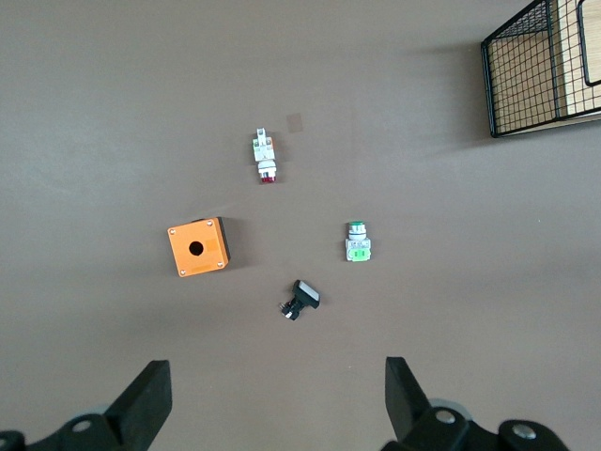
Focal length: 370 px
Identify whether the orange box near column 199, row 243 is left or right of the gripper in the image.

Left.

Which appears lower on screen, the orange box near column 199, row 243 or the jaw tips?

The jaw tips.

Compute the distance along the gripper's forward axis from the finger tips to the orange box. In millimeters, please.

392 millimetres.

